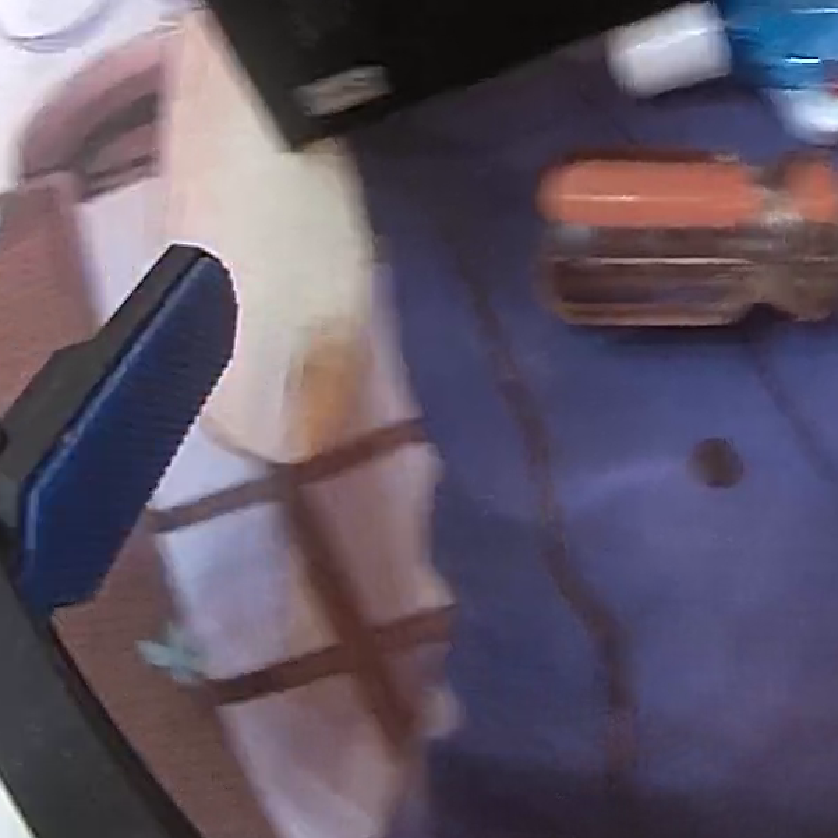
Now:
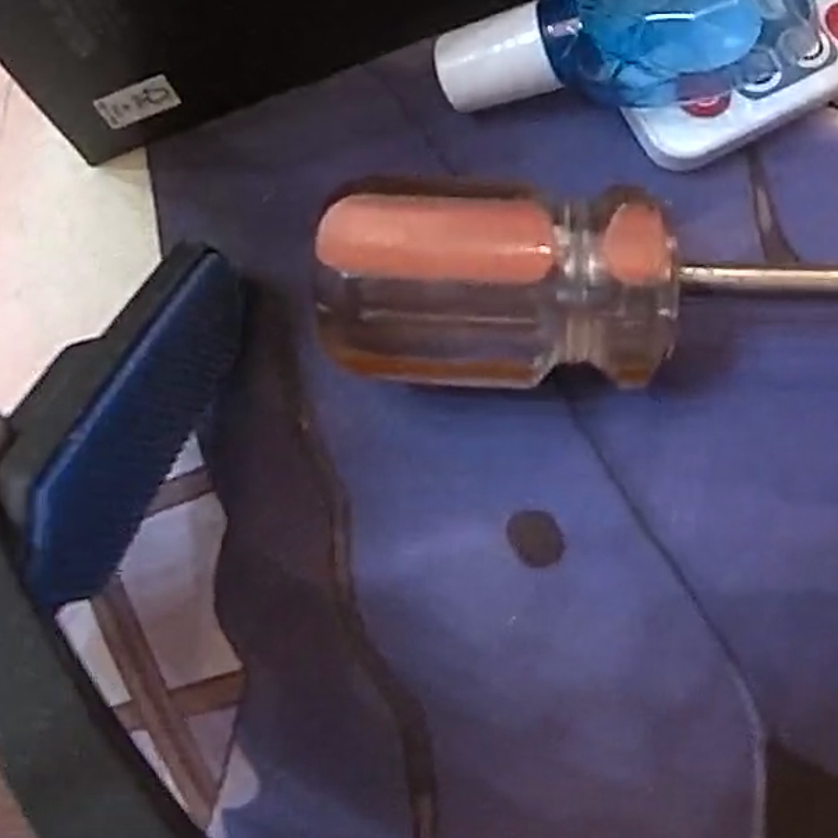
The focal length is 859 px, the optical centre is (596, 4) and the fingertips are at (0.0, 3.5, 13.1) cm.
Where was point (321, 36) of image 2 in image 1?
[514, 31]
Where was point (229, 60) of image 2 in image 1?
[433, 52]
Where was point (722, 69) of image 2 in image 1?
out of view
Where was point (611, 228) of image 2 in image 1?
[793, 184]
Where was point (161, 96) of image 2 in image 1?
[371, 85]
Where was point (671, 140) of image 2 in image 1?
[820, 117]
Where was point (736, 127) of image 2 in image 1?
out of view
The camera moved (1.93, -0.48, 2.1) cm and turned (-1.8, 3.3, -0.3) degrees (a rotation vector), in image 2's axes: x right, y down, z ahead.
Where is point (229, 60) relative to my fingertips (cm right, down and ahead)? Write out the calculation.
Match in image 1: (433, 52)
Lens distortion: too large to triangulate
Depth ≈ 11.9 cm
Right of the camera ≈ -5.4 cm
Down from the camera ≈ 0.8 cm
Offset = (right, down, depth) - fingertips = (-5.4, 0.8, 11.9) - (0.0, 3.5, 13.1) = (-5.4, -2.7, -1.2) cm
Between the fingers? no
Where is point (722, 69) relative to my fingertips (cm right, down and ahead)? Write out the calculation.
Match in image 1: out of view, so can't triangulate
Depth ≈ 12.3 cm
Right of the camera = (x - centre x) * depth / focal length = (722 - 596) * 12.3 / 859 = 1.8 cm
Down from the camera = (y - centre y) * depth / focal length = (69 - 4) * 12.3 / 859 = 0.9 cm
Offset = (right, down, depth) - fingertips = (1.8, 0.9, 12.3) - (0.0, 3.5, 13.1) = (1.8, -2.6, -0.8) cm
Between the fingers? no
